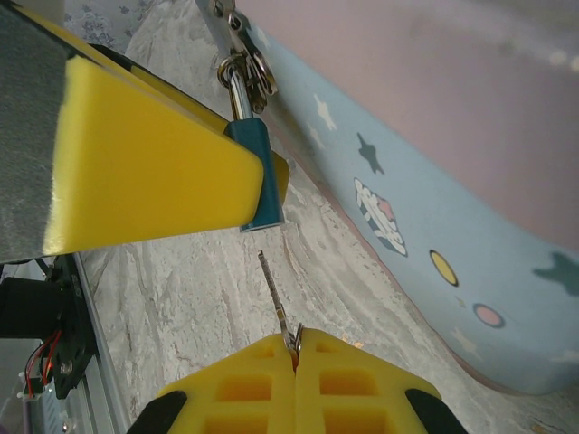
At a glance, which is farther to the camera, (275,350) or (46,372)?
(46,372)

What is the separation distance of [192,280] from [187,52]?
9.91 inches

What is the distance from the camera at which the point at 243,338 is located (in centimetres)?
20.4

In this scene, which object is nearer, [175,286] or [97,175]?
[97,175]

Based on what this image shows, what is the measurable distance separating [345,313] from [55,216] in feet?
0.428

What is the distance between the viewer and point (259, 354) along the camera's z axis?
7.9 centimetres

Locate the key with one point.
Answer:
(274, 289)

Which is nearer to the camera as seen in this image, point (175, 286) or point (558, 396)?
point (558, 396)

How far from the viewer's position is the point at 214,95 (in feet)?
1.001

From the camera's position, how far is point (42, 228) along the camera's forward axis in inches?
2.42

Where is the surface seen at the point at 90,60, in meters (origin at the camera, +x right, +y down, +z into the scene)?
(-0.034, -0.027, 0.060)

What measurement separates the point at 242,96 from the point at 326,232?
10.3cm

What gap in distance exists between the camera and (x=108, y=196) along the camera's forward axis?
0.206ft

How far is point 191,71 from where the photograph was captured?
35.3 centimetres

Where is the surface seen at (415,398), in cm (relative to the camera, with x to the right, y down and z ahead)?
(2.2, 3.1, 6.0)

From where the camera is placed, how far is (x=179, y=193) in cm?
6.8

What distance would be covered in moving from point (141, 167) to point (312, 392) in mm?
51

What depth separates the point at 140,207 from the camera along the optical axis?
0.066m

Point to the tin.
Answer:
(434, 226)
